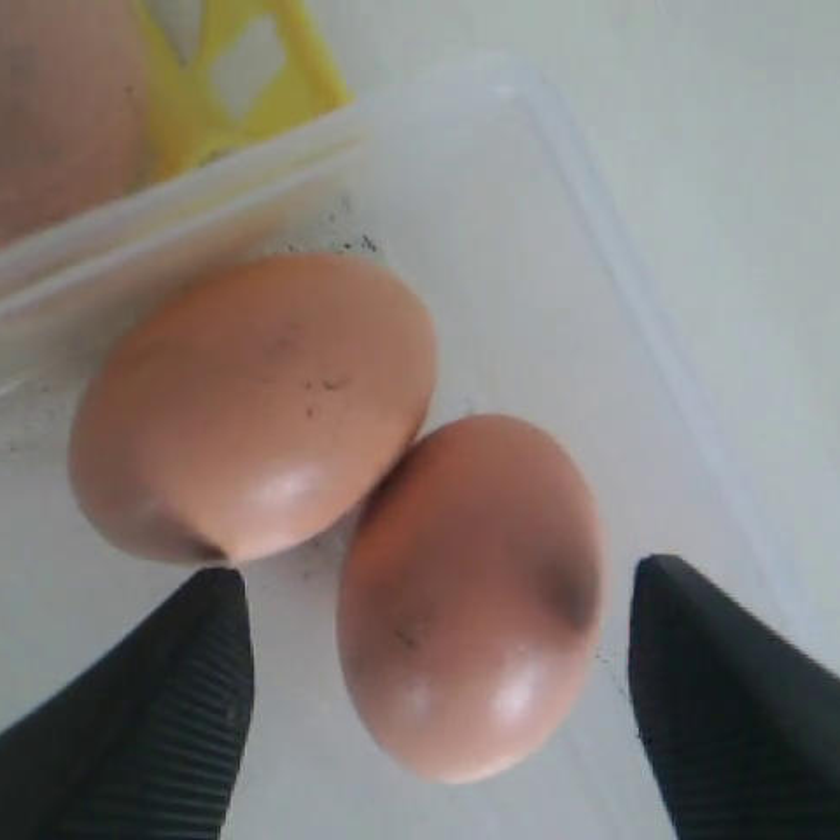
With the gripper opened to 2 cm, will the brown egg at (471, 576) fit between the fingers? Return a boolean. false
Need depth of the brown egg at (471, 576) from the camera. In centimeters, please. 12.2 cm
